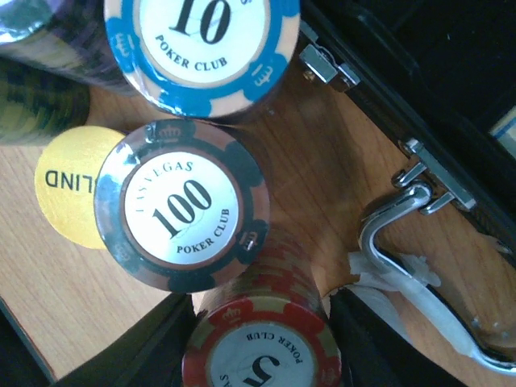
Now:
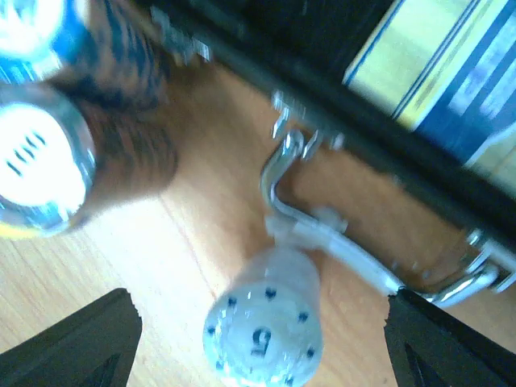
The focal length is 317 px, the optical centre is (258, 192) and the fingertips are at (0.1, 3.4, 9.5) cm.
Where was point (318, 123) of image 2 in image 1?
[453, 186]
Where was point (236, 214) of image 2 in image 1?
[331, 249]
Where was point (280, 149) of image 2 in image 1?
[401, 197]
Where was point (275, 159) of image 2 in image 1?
[393, 207]
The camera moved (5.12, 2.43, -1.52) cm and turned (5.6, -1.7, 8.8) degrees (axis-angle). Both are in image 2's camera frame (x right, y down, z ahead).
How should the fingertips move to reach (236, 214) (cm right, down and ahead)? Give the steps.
In image 1: (331, 249)
Lens distortion: small
Without the rotation = (331, 249) rotated by (-5.6, 1.7, -8.8) degrees = (353, 269)
Disparity in x = 353 - 236 = 117 px
Pixels from centre = 353 - 258 = 95 px
Depth = (focal length * move right - pixels from centre * move ahead) / disparity = (317 * 5.12 - 95 * (-1.52)) / 117 = (1623.04 - (-144.4)) / 117 = 1767.44 / 117 = 15.1 cm
Right of the camera = (x - centre x) * depth / focal length = (236 - 258) * 15.1 / 317 = -1.0 cm
Down from the camera = (y - centre y) * depth / focal length = (214 - 192) * 15.1 / 317 = 1.0 cm
Offset = (right, down, depth) - fingertips = (-1.0, 1.0, 15.1) - (0.1, 3.4, 9.5) = (-1.1, -2.4, 5.6) cm
Is that point where the fingertips would close? no
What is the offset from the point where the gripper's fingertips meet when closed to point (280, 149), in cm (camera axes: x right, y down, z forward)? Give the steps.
In image 1: (401, 197)
Lens distortion: small
Without the rotation = (401, 197) rotated by (-5.6, 1.7, -8.8) degrees = (414, 205)
Disparity in x = 414 - 280 = 134 px
Pixels from centre = 414 - 258 = 156 px
Depth = (focal length * move right - pixels from centre * move ahead) / disparity = (317 * 5.12 - 156 * (-1.52)) / 134 = (1623.04 - (-237.12)) / 134 = 1860.16 / 134 = 13.9 cm
Right of the camera = (x - centre x) * depth / focal length = (280 - 258) * 13.9 / 317 = 1.0 cm
Down from the camera = (y - centre y) * depth / focal length = (149 - 192) * 13.9 / 317 = -1.9 cm
Offset = (right, down, depth) - fingertips = (1.0, -1.9, 13.9) - (0.1, 3.4, 9.5) = (0.9, -5.3, 4.4) cm
Is that point where the fingertips would close? no
